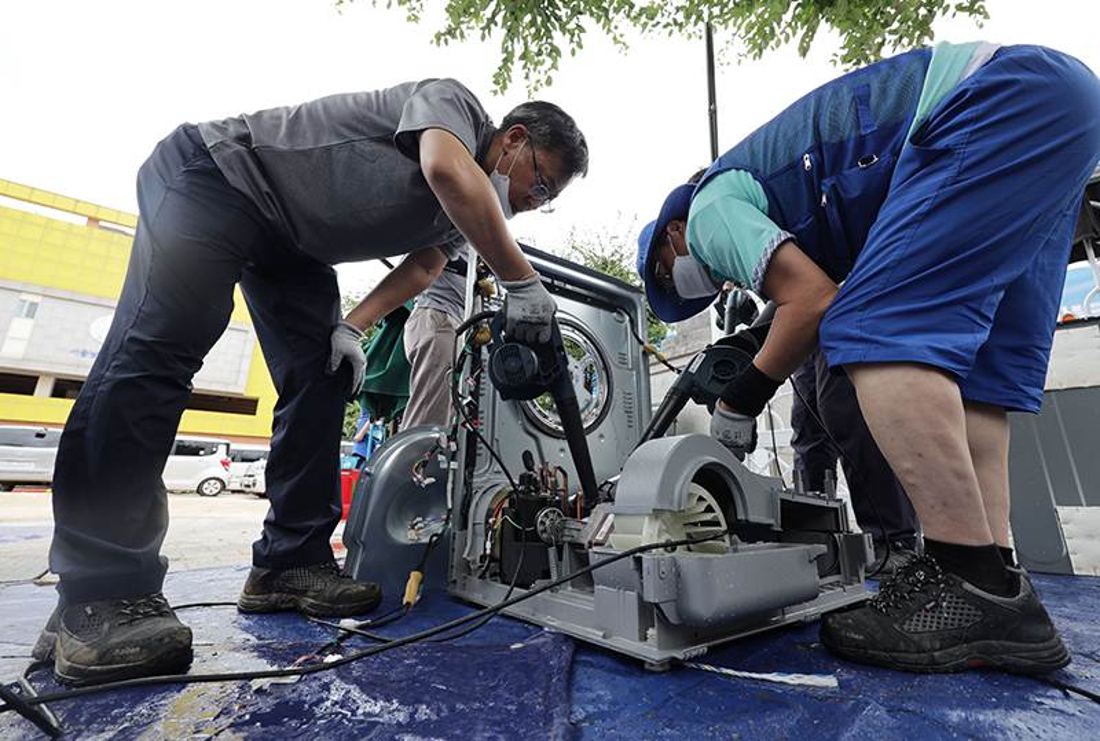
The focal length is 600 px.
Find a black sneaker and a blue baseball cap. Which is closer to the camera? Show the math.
Black sneaker: pixel (946, 627), depth ≈ 77.5 cm
Blue baseball cap: pixel (649, 259), depth ≈ 128.4 cm
Compare the depths: 77.5 < 128.4
Answer: black sneaker
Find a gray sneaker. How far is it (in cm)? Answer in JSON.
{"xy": [114, 641], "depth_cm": 75.9}
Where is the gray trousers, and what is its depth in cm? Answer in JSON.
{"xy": [429, 367], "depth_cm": 178.7}
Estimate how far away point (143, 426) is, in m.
0.85
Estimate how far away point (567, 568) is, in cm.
101.6
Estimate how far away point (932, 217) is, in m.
0.80
